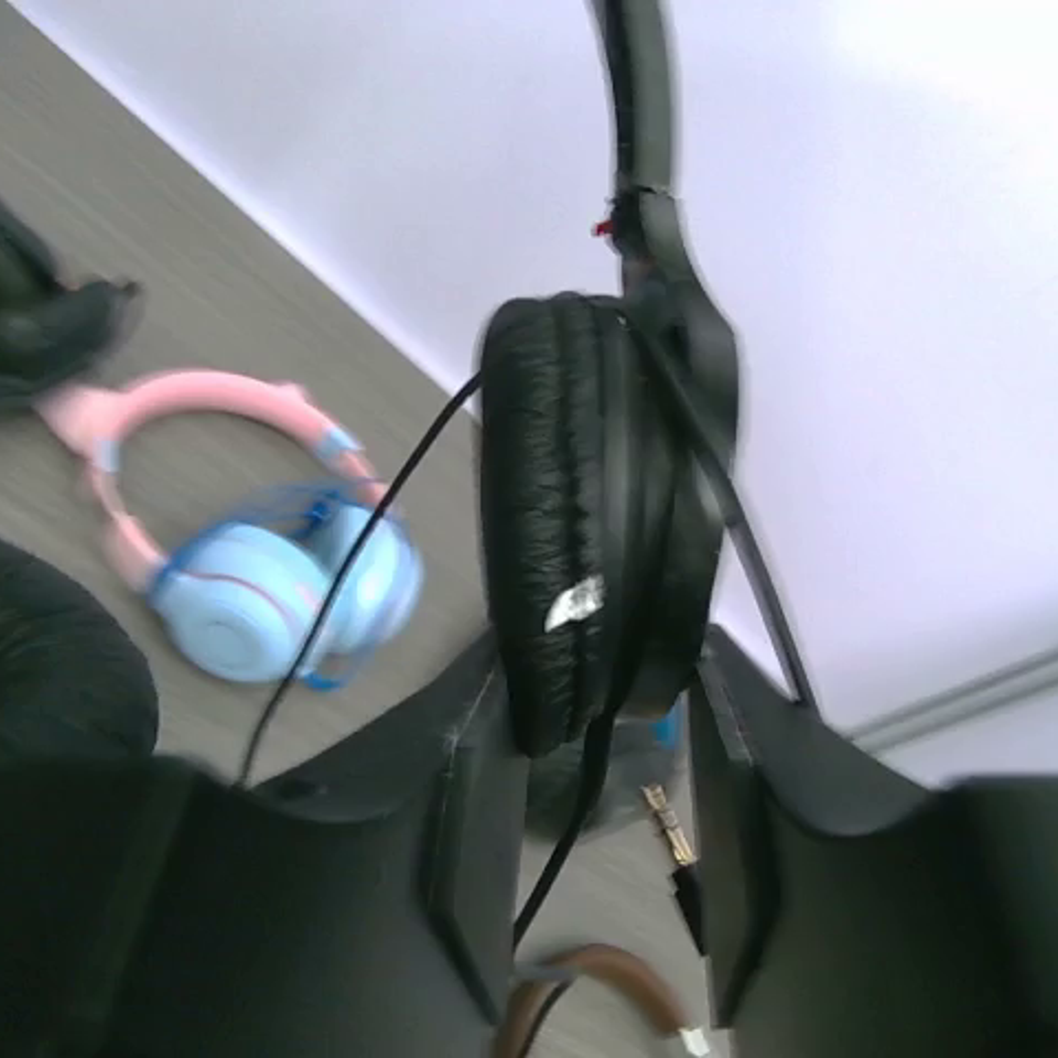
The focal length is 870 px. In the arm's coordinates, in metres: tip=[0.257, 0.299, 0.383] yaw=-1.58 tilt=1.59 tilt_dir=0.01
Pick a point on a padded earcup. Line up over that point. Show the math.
Padded earcup: pixel (541, 395)
Spot straight below the gripper: (4, 1008)
Offset right in the picture ≈ -0.044 m (measured parallel to the ground, though from here the point appears right of the landing spot)
Offset up in the picture ≈ -0.004 m
Picture right, in the arm's axes = (cos(yaw), sin(yaw)) = (cos(-1.58), sin(-1.58)) = (-0.009, -1.000)
Picture up, in the arm's axes = (-sin(yaw), cos(yaw)) = (1.000, -0.009)
Move = offset right × picture right + offset up × picture up = -0.044 × (-0.009, -1.000) + (-0.004) × (1.000, -0.009) = (-0.004, 0.044) m
New position = tip + move = (0.257, 0.299) + (-0.004, 0.044) = (0.253, 0.343) m
Length of the move = √((-0.004)² + 0.044²) = 0.044 m
Lined up before the move (within 0.02 m)? 0.044 ≥ 0.02, so no
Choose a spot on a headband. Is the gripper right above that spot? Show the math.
Headband: pixel (89, 417)
Spot straight below the gripper: (4, 1008)
Offset right in the picture ≈ -0.088 m (measured parallel to the ground, though from here the point appears right of the landing spot)
Offset up in the picture ≈ 0.275 m
Picture right, in the arm's axes = (cos(yaw), sin(yaw)) = (cos(-1.58), sin(-1.58)) = (-0.009, -1.000)
Picture up, in the arm's axes = (-sin(yaw), cos(yaw)) = (1.000, -0.009)
Move = offset right × picture right + offset up × picture up = -0.088 × (-0.009, -1.000) + 0.275 × (1.000, -0.009) = (0.276, 0.086) m
New position = tip + move = (0.257, 0.299) + (0.276, 0.086) = (0.533, 0.385) m
Length of the move = √(0.276² + 0.086²) = 0.289 m
Lined up (within 0.02 m)? 0.289 ≥ 0.02, so no
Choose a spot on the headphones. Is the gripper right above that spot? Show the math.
Headphones: pixel (236, 594)
Spot straight below the gripper: (4, 1008)
Offset right in the picture ≈ 0.010 m
Offset up in the picture ≈ 0.181 m
Picture right, in the arm's axes = (cos(yaw), sin(yaw)) = (cos(-1.58), sin(-1.58)) = (-0.009, -1.000)
Picture up, in the arm's axes = (-sin(yaw), cos(yaw)) = (1.000, -0.009)
Move = offset right × picture right + offset up × picture up = 0.010 × (-0.009, -1.000) + 0.181 × (1.000, -0.009) = (0.181, -0.012) m
New position = tip + move = (0.257, 0.299) + (0.181, -0.012) = (0.438, 0.287) m
Length of the move = √(0.181² + (-0.012)²) = 0.181 m
Lined up (within 0.02 m)? 0.181 ≥ 0.02, so no
